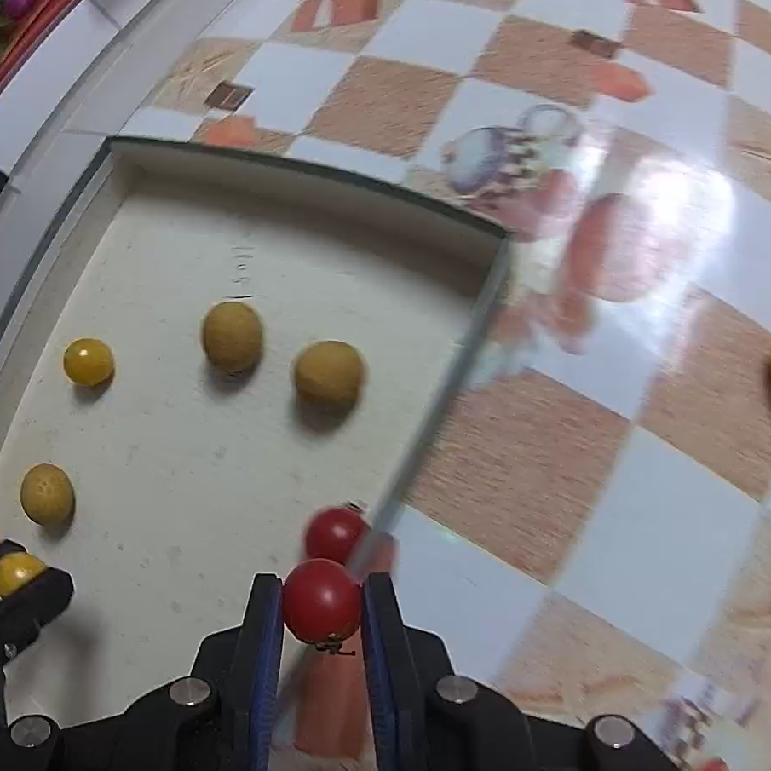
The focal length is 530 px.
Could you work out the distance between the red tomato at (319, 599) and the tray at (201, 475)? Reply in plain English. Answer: Roughly 4.3 inches in a straight line.
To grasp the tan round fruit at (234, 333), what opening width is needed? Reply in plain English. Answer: Just about 0.9 inches.
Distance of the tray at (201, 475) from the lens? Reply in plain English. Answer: I'd say 8.2 inches.
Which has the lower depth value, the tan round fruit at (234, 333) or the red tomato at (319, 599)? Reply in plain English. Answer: The closer one is the red tomato.
